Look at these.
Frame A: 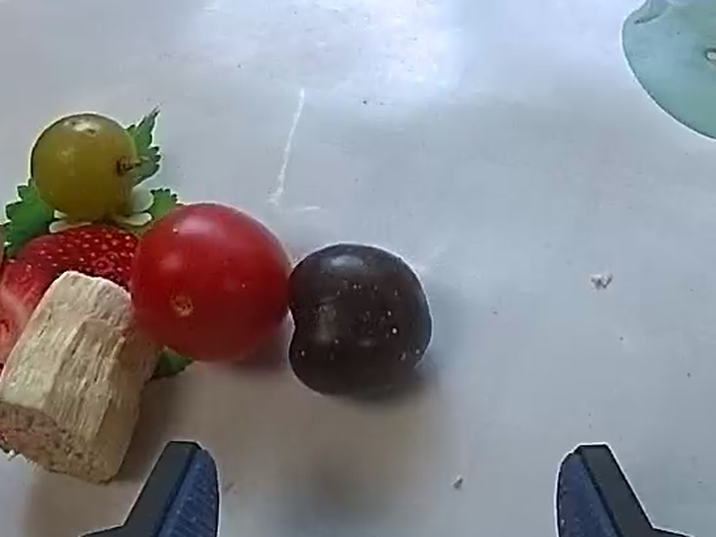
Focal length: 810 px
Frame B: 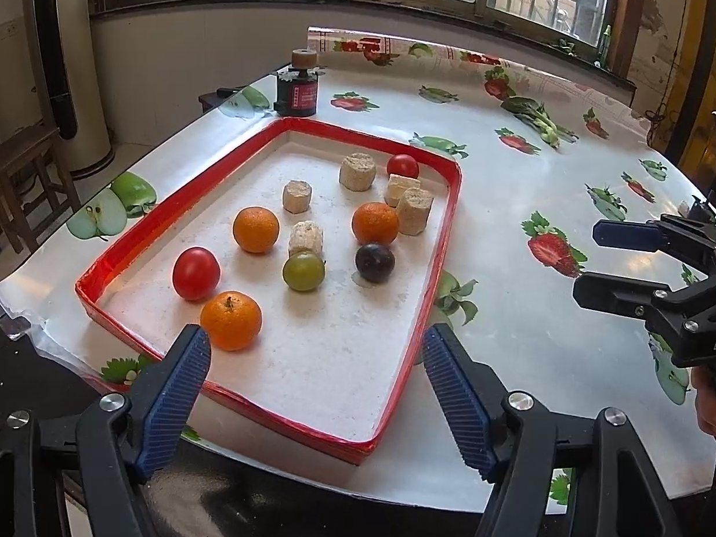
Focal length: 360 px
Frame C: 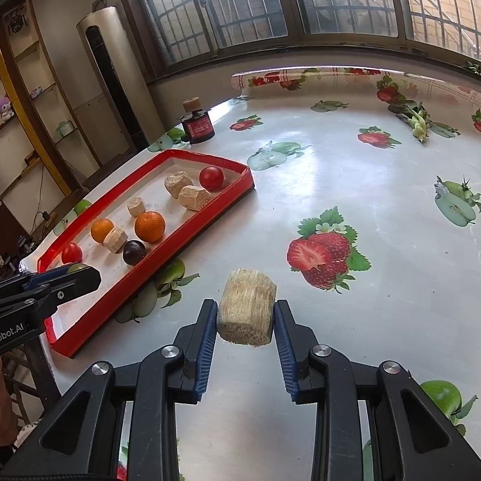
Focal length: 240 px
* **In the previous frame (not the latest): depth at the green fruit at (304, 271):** 0.230m
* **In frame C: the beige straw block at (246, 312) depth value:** 0.109m
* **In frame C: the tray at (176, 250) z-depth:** 0.232m
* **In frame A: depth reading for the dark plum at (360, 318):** 0.140m
